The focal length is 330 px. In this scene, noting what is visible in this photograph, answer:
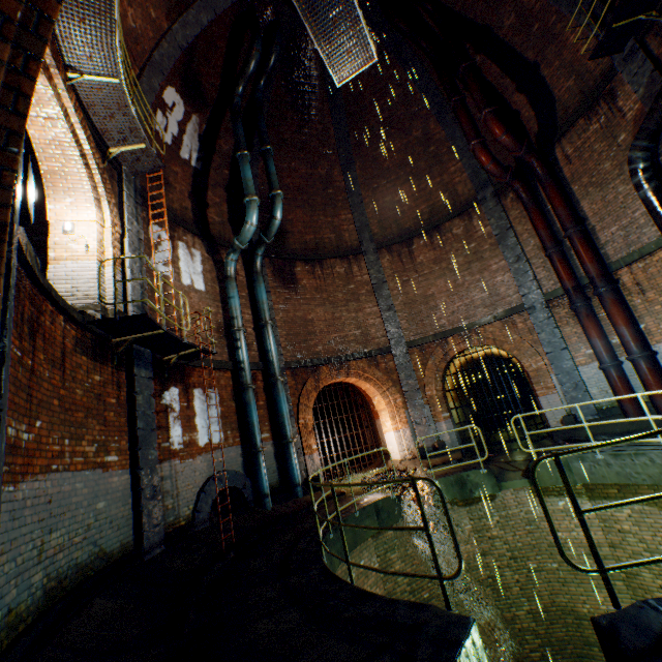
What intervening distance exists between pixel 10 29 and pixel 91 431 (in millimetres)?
5917

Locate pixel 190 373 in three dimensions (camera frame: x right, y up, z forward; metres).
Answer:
(-4.06, -1.24, 9.58)

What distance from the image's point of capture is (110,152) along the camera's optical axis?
8352 mm

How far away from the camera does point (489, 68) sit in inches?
499

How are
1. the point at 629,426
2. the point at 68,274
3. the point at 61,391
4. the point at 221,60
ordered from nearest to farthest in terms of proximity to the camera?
the point at 61,391 → the point at 68,274 → the point at 629,426 → the point at 221,60

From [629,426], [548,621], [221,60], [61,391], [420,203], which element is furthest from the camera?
[420,203]

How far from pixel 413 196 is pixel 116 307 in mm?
13788

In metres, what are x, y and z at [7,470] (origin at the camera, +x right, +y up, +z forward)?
(-3.27, -1.41, 3.35)

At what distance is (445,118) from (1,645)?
718 inches

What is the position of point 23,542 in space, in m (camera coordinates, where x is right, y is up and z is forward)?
(-3.34, -2.30, 3.60)

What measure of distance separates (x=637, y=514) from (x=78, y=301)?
43.5 ft

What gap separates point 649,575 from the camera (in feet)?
25.0

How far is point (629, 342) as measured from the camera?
31.6 feet

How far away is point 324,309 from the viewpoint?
14.7m

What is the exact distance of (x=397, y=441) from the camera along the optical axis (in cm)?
1334

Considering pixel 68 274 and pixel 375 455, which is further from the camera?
pixel 375 455

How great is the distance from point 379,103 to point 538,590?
18658mm

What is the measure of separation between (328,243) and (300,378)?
267 inches

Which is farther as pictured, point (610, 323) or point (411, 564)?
point (610, 323)

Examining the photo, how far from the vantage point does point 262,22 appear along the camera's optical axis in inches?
494

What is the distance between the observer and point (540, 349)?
40.1ft

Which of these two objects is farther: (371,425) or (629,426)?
(371,425)

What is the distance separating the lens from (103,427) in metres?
6.09
